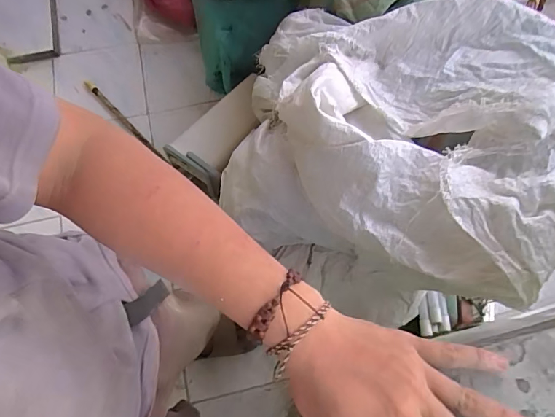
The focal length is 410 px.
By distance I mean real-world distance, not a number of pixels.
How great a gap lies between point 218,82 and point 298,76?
62.0 cm

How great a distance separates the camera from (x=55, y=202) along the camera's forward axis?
0.282 metres

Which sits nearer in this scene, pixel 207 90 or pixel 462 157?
pixel 462 157

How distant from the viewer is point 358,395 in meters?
0.257

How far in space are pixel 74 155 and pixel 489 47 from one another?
761mm

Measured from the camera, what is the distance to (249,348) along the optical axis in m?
1.135

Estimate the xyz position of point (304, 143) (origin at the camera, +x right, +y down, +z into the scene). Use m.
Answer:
(0.044, -0.108, 0.677)

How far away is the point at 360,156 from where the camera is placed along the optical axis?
0.594 metres

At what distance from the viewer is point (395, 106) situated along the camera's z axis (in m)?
0.745

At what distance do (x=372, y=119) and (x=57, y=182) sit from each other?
1.904 ft

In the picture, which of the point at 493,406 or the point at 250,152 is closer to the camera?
the point at 493,406

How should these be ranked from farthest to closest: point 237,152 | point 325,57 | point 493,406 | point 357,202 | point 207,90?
point 207,90 > point 237,152 > point 325,57 > point 357,202 > point 493,406

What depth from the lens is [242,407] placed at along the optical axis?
3.669 ft

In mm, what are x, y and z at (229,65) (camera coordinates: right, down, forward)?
(-148, -445, 1250)

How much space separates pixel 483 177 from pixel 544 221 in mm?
105

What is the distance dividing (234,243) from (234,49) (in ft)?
3.526

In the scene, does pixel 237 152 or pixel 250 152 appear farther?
pixel 237 152

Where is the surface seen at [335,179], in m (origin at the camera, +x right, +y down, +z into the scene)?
(0.091, -0.046, 0.639)

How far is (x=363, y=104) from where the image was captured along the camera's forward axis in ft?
2.444

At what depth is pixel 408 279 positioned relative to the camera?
0.727m

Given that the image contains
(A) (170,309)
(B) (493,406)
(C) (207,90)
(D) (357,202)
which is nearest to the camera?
(B) (493,406)

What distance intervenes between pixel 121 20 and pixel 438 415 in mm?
1688

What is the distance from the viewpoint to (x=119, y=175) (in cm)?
28.3
